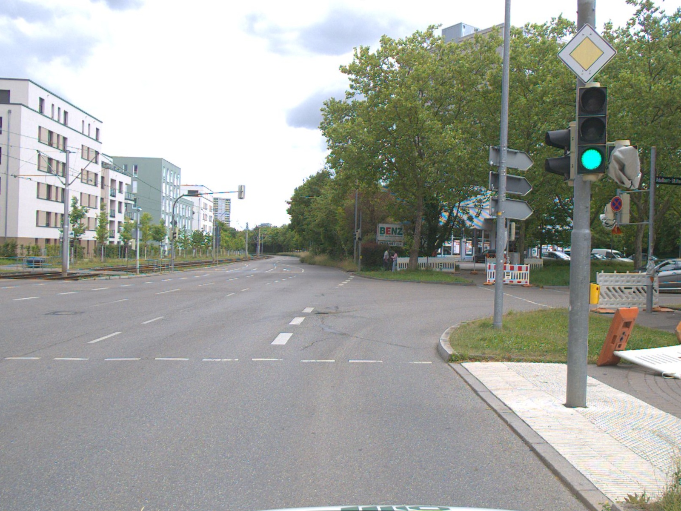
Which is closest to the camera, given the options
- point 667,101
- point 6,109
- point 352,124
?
point 667,101

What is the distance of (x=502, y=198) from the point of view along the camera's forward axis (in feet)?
42.3

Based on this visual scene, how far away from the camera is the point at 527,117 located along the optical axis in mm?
42189

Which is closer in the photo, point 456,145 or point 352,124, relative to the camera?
point 456,145

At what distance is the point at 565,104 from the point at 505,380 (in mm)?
30374

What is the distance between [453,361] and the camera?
988 centimetres

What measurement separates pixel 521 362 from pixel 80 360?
6.23m

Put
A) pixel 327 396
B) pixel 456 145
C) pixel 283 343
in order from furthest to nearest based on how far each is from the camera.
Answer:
pixel 456 145
pixel 283 343
pixel 327 396

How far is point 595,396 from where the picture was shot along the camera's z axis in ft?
24.0

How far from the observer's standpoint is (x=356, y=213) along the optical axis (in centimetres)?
5676

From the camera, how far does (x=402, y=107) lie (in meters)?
40.3

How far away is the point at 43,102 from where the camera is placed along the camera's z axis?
75513 mm

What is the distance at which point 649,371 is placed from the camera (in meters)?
9.08

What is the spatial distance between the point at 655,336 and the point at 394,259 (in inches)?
1450

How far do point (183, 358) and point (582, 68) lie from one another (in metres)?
6.46

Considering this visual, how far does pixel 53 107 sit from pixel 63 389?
7805 cm

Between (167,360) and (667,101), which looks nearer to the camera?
(167,360)

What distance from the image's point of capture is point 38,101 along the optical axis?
73688 mm

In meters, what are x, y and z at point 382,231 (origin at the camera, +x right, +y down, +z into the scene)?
(3.36, -1.80, 54.20)

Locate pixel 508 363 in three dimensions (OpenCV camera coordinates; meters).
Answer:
(2.36, 1.44, 9.58)

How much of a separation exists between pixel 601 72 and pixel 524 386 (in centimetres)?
340

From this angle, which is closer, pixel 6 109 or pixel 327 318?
pixel 327 318

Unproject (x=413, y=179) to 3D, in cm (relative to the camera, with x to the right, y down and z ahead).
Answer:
(523, -517, 4887)
